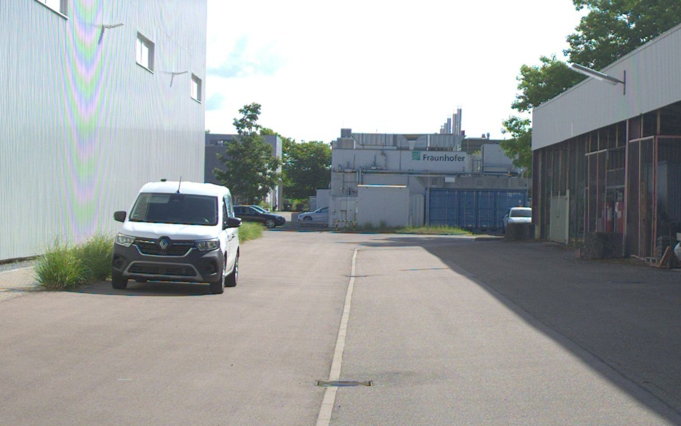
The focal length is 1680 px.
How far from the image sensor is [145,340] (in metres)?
18.2

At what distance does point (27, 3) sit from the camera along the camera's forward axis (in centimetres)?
3348

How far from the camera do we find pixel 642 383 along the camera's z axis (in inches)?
559

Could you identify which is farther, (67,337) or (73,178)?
(73,178)

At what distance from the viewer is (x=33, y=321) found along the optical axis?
1991 centimetres

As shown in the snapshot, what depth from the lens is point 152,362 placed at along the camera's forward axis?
1602 cm

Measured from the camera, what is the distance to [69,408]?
485 inches

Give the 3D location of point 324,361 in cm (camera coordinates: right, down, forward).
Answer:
(-16, 148, 1692)

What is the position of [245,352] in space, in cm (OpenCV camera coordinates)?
(-99, 144, 1756)

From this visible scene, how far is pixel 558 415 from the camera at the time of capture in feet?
40.3

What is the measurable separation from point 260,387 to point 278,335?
5.50m

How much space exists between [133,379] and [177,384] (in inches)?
19.8

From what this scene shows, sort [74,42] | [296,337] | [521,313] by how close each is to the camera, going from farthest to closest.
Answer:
[74,42], [521,313], [296,337]

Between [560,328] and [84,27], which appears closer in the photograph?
[560,328]

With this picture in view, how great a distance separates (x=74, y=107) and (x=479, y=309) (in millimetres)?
16814

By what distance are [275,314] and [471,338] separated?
429cm

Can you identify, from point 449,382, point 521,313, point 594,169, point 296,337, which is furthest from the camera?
point 594,169

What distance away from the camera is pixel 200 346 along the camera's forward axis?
704 inches

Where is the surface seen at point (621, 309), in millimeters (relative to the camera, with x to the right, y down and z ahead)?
(4025, 1373, 24016)

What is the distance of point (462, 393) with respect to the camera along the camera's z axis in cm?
1398

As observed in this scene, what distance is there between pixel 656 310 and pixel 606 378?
9.55 m

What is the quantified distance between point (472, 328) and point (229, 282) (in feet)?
23.9

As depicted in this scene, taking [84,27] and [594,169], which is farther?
[594,169]
